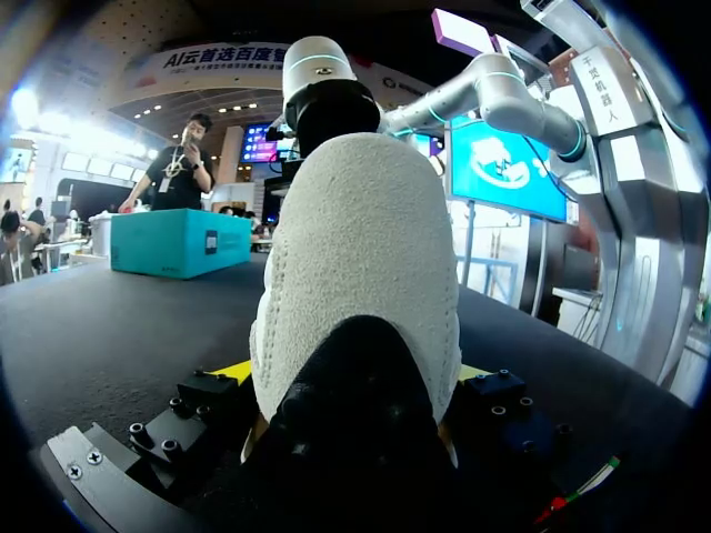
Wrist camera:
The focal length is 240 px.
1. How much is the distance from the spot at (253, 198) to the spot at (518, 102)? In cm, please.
629.4cm
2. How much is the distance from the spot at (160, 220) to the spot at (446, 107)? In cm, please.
65.7cm
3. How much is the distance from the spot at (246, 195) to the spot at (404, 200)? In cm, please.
640.8cm
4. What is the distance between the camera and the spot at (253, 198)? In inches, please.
220.5in
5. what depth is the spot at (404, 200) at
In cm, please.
6.7cm
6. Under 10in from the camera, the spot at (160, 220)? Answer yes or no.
no
